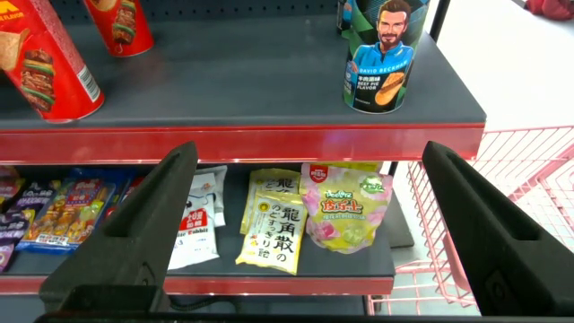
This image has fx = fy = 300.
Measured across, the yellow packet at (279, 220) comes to 12.2 cm.
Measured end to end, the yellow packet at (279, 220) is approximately 18.4 cm.
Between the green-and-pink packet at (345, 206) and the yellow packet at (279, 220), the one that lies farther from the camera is the yellow packet.
